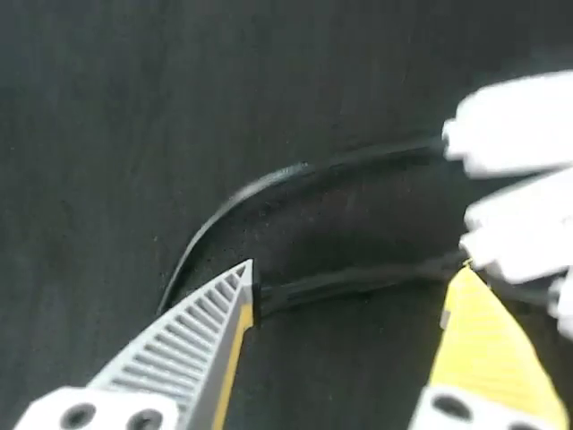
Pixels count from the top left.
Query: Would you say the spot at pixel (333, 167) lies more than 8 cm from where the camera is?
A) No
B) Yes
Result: B
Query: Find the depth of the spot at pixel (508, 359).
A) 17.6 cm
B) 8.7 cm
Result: B
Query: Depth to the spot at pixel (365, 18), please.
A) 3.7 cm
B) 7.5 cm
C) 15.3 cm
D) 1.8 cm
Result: C
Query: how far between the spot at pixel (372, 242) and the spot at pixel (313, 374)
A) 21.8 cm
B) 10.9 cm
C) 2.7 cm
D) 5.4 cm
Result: D
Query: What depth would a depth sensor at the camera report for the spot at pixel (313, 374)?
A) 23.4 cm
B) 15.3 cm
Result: B
